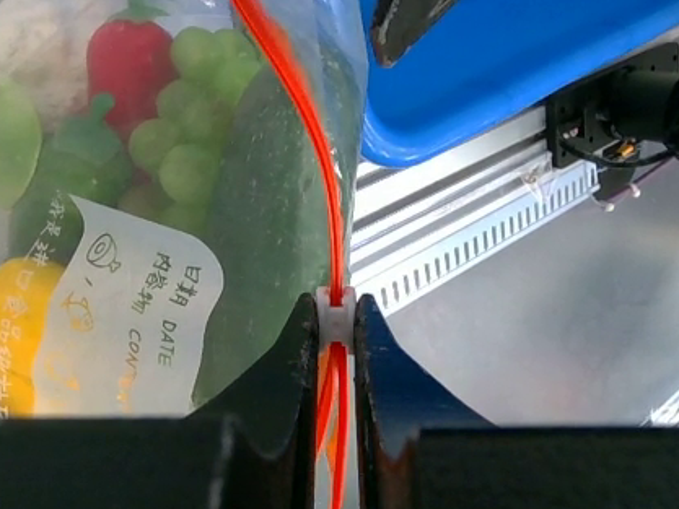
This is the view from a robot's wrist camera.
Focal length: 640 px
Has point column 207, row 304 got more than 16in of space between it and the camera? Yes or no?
No
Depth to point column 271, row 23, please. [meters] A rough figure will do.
About 0.14m
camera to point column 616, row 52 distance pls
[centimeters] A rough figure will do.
About 37cm
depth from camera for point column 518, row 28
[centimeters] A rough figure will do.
About 39cm
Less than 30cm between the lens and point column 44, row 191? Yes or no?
Yes
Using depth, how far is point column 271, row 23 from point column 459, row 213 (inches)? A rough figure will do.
About 15in
